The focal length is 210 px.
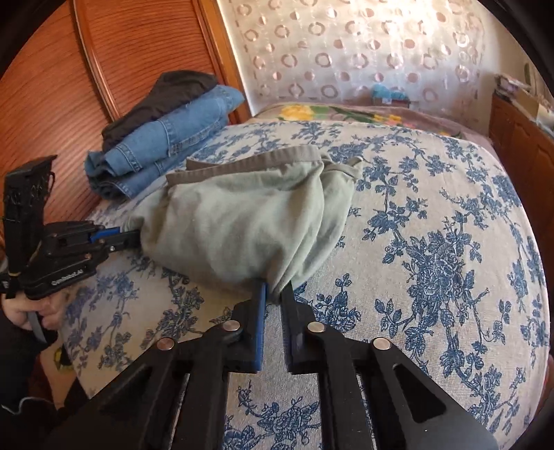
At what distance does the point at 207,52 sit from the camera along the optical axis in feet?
2.887

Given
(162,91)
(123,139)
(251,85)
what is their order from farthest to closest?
(251,85) → (162,91) → (123,139)

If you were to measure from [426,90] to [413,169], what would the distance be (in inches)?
72.35

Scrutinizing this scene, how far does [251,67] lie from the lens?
5.647ft

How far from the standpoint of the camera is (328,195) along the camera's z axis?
154 mm

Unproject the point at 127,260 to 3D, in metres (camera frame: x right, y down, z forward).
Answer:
(-0.162, 0.035, 0.198)

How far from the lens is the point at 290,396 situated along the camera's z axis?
0.091 metres

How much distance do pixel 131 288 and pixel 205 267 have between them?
0.102m

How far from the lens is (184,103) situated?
0.926ft

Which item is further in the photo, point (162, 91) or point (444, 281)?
point (162, 91)

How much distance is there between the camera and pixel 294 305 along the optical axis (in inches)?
3.73

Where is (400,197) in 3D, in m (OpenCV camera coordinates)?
(0.118, -0.029, 0.169)

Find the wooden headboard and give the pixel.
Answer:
(104, 62)

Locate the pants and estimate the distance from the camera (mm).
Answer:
(242, 221), 133 mm

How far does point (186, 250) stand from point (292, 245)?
77mm

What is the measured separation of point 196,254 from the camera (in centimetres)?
14.1

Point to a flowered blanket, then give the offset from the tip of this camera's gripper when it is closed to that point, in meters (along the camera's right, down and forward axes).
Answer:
[346, 114], offset (0.411, -0.665, 0.866)

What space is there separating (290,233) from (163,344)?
0.293 ft

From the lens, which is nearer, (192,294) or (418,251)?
(418,251)

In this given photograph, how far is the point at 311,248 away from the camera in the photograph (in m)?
0.139
